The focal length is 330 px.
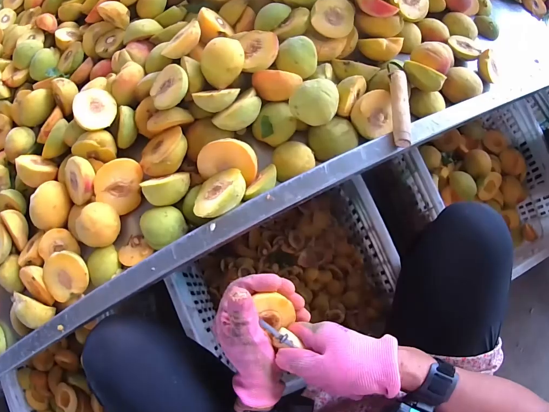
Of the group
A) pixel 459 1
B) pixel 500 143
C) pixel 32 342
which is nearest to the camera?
pixel 32 342

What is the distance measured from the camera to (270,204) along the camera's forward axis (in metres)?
0.356

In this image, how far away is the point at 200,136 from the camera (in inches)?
16.11

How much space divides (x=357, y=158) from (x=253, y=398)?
29.3 centimetres

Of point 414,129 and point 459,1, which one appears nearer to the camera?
point 414,129

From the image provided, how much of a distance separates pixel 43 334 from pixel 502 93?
2.330ft

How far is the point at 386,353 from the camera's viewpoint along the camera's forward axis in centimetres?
28.9

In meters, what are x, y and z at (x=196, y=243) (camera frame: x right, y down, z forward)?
(-0.083, 0.039, 0.350)

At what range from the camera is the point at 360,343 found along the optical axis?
311 mm

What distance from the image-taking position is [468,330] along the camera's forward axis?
1.080 feet

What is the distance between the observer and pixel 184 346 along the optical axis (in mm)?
403

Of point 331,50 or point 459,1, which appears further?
point 459,1

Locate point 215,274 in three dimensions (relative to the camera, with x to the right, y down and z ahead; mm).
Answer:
(-127, 141, 688)

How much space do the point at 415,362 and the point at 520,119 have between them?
0.648 m

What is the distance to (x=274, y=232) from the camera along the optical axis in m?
0.696

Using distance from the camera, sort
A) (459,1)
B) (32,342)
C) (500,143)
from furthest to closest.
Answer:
1. (500,143)
2. (459,1)
3. (32,342)

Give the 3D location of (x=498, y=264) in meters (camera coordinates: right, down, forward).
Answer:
(0.261, 0.063, 0.322)

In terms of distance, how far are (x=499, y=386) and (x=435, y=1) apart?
0.586 meters

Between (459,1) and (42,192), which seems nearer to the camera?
(42,192)

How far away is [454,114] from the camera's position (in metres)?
0.377

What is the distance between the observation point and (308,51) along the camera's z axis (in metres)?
0.376

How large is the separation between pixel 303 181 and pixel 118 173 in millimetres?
225

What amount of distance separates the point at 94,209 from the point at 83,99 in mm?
145
